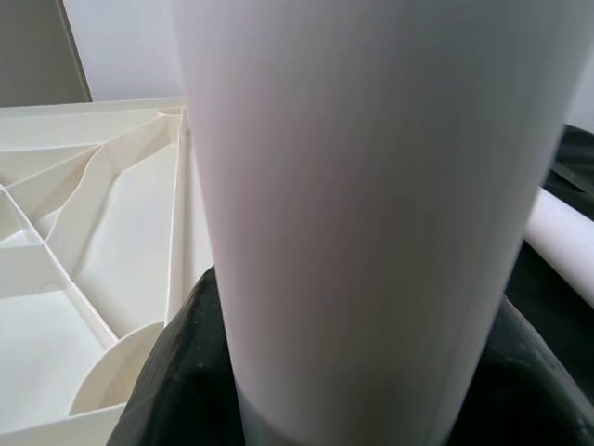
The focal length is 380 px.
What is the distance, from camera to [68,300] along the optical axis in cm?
24.1

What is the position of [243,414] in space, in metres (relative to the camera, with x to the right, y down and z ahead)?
(-0.009, 0.033, 0.063)

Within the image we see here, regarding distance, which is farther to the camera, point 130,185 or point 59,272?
point 130,185

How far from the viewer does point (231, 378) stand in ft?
0.199

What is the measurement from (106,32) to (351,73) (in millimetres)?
503

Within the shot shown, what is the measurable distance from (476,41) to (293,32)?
0.066 ft

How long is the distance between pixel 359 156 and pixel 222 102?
1.9 centimetres

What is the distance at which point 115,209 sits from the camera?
324 mm

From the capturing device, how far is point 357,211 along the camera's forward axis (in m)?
0.048

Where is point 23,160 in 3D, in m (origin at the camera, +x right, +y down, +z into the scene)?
(-0.245, -0.053, 0.334)

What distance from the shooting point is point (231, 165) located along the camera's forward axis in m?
0.052

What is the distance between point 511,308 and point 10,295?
284mm

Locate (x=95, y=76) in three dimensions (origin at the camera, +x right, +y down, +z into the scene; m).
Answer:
(-0.250, -0.177, 0.462)

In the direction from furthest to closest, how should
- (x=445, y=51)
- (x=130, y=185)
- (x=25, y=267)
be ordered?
1. (x=130, y=185)
2. (x=25, y=267)
3. (x=445, y=51)

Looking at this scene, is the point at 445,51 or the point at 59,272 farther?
the point at 59,272

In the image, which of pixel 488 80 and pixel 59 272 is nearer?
pixel 488 80

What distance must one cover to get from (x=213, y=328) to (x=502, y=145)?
0.169 ft

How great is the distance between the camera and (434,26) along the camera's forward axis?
40mm

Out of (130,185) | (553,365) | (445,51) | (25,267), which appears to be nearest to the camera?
(445,51)

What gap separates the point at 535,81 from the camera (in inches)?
1.72

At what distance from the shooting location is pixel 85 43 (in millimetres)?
445

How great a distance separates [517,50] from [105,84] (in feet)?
1.709

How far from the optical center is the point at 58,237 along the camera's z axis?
256mm
